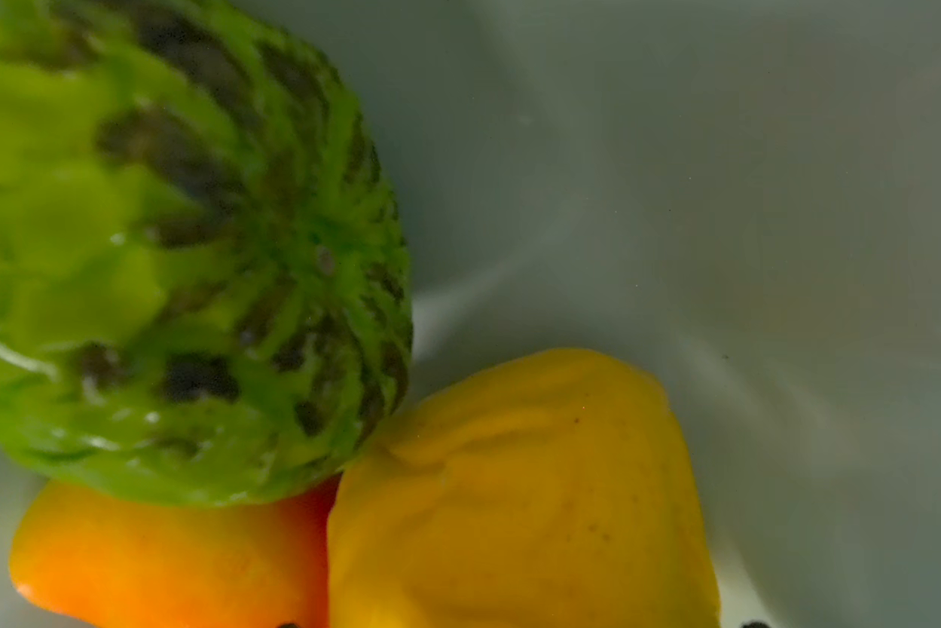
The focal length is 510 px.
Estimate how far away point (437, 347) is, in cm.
12.2
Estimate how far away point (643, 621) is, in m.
0.082
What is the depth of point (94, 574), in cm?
9.9
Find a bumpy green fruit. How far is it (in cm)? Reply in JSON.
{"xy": [126, 247], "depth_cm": 5.1}
